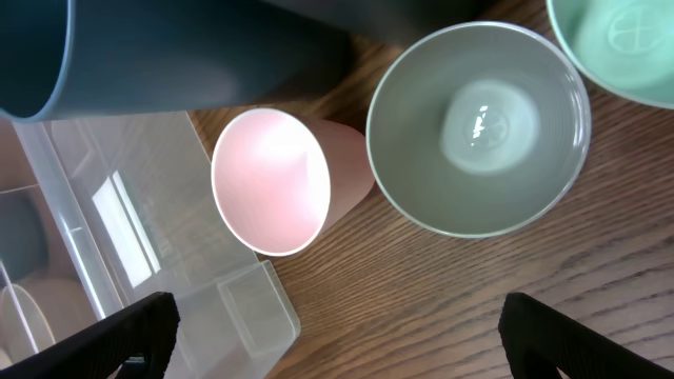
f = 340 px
would moving the gripper left put more distance between it and the bowl at [480, 120]? Write 1 for yes and 0 for no.
1
In the camera image, which side of the pink cup is the gripper on: left or right?
Right.
Looking at the photo, should the gripper move up or down to decrease its distance from the bowl at [480, 120]?
Up.
